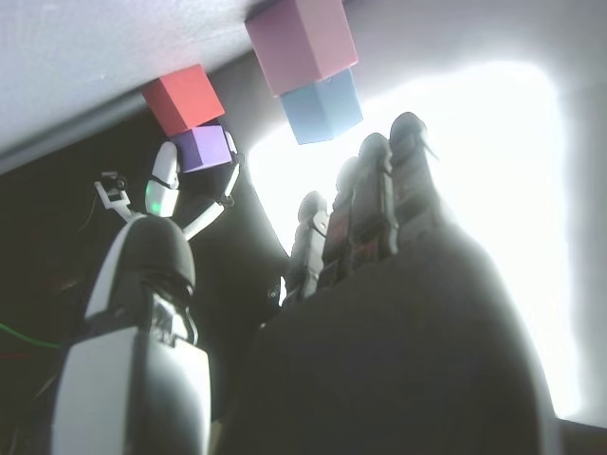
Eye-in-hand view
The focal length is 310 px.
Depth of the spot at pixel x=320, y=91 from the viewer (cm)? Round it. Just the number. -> 28
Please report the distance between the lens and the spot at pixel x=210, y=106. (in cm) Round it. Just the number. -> 41
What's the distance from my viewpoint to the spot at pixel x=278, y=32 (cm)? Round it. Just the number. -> 26
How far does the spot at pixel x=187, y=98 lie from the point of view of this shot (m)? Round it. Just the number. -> 0.39
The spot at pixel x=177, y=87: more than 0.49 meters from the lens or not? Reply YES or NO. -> NO.
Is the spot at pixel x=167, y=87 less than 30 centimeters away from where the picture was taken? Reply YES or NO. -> NO.
